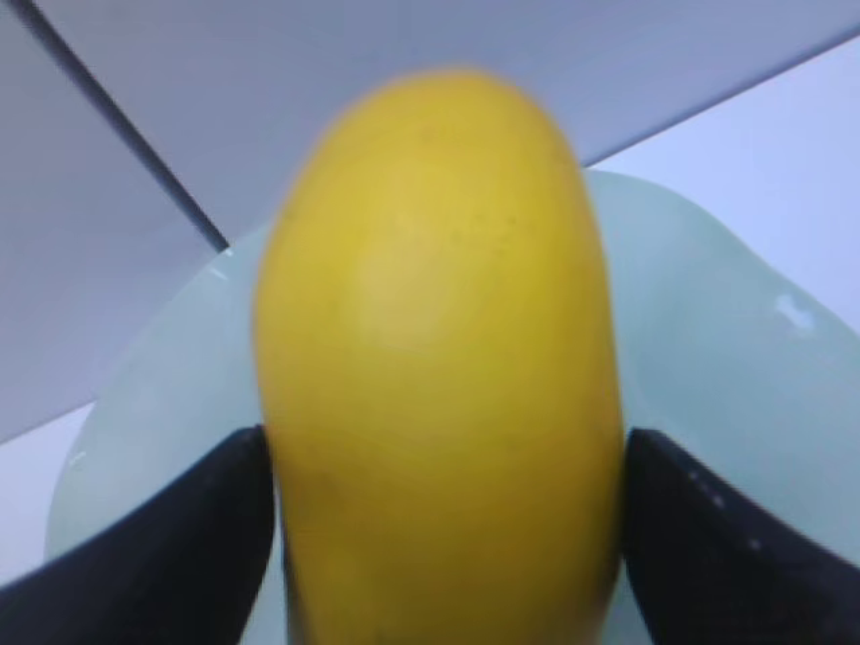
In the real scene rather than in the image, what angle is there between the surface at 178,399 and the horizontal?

44 degrees

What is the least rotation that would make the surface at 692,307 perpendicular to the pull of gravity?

58 degrees

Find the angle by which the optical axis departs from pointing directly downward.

28 degrees

